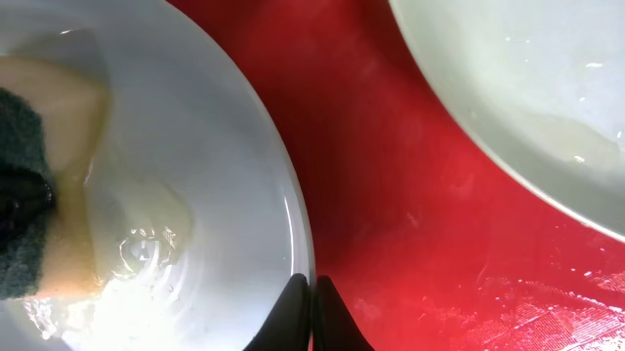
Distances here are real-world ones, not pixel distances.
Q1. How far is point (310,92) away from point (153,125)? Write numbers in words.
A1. six centimetres

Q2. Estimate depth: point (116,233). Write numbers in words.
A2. thirteen centimetres

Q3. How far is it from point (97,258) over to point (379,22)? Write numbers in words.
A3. fifteen centimetres

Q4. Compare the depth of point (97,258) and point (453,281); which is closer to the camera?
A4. point (453,281)

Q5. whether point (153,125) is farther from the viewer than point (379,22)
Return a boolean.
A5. true

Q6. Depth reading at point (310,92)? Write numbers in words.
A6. ten centimetres

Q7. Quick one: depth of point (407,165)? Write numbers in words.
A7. ten centimetres

